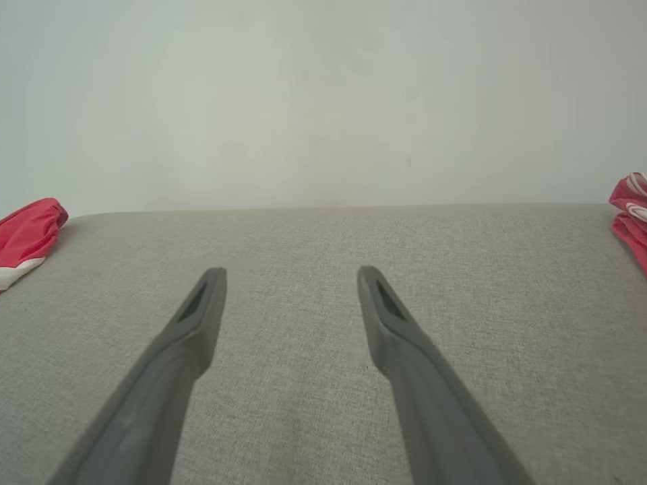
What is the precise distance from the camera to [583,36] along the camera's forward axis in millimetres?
339

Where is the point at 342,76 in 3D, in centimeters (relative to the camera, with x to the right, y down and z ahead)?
(2.4, -21.3, 42.3)

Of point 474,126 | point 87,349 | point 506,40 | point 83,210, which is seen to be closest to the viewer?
point 87,349

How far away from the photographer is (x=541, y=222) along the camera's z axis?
269 millimetres

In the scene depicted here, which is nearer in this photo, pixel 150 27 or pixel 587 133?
pixel 587 133

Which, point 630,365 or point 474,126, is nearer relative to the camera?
point 630,365

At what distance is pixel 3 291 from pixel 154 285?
185mm

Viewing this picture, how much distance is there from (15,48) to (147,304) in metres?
0.66

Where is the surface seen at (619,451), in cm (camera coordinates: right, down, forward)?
(11.0, 7.8, 12.4)

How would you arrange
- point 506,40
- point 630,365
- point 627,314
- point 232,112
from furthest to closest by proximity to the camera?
1. point 232,112
2. point 506,40
3. point 627,314
4. point 630,365

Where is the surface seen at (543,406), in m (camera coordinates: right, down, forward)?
(0.092, 0.069, 0.142)

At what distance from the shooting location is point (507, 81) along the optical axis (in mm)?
379

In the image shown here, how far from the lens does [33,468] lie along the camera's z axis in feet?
0.49

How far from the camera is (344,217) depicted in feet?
1.08

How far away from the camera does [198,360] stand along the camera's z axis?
0.08 metres

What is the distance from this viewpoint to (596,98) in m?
0.36

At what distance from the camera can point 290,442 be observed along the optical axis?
143 mm

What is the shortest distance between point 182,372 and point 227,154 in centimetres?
50.7

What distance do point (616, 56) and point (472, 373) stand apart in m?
0.39

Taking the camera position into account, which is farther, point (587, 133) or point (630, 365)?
point (587, 133)

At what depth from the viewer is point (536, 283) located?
0.20 meters

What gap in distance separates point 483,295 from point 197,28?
0.49m

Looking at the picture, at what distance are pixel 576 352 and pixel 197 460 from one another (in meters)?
0.18
